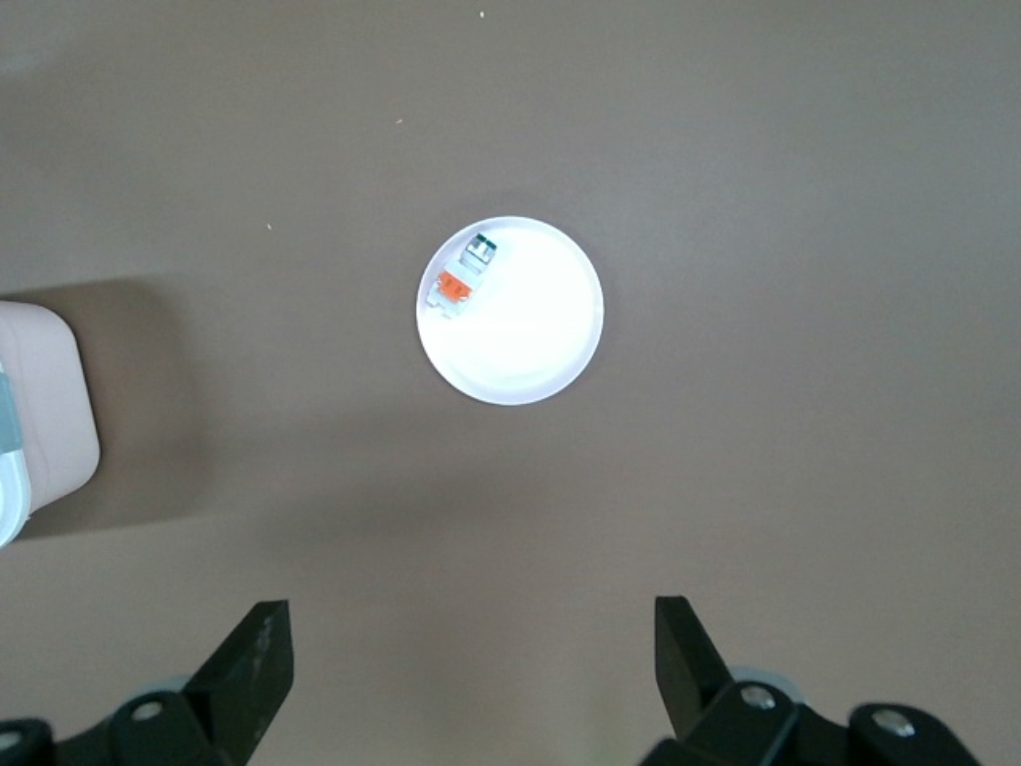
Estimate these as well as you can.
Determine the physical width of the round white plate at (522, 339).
I'd say 18.4 cm.
